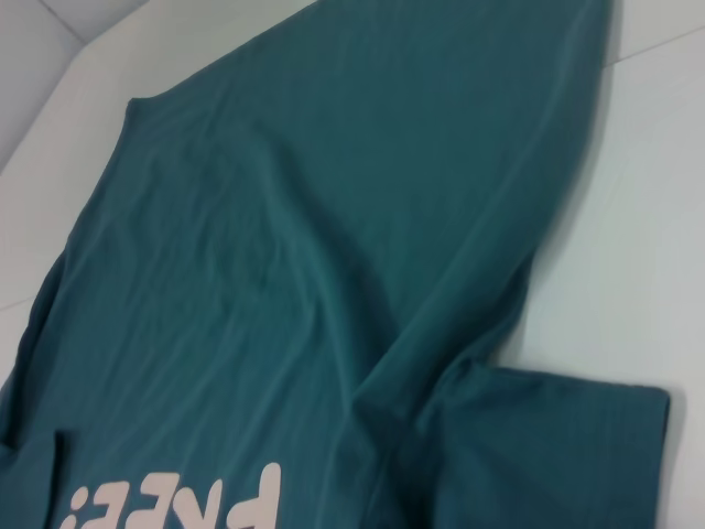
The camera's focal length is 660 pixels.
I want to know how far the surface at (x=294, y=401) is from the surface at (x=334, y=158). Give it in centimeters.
About 18.4 centimeters
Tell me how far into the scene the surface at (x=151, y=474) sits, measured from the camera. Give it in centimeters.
About 36.9 centimeters
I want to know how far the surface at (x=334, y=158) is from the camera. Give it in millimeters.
About 451 millimeters
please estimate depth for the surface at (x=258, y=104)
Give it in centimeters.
About 57.6 centimeters
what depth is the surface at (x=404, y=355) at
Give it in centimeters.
About 29.6 centimeters
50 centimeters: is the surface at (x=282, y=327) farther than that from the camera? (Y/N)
N
